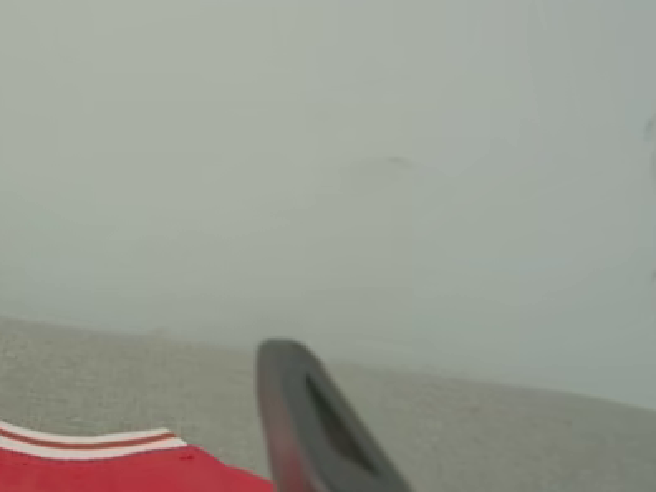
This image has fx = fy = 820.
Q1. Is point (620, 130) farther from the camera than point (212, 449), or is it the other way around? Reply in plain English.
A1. Of the pair point (620, 130) and point (212, 449), the one farther out is point (620, 130).

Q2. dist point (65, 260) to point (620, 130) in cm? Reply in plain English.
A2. Measured point to point, point (65, 260) and point (620, 130) are 38.0 centimeters apart.

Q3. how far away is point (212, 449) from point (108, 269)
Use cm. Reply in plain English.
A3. Between point (108, 269) and point (212, 449), the distance is 27.0 centimeters.

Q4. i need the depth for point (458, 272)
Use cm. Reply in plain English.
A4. The image puts point (458, 272) at a depth of 62.1 centimeters.

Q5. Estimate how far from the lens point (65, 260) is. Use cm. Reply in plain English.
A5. Judging by eye, point (65, 260) is 58.3 centimeters from the camera.

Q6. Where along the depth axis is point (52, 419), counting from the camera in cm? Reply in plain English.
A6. Point (52, 419) is at a depth of 34.5 centimeters.

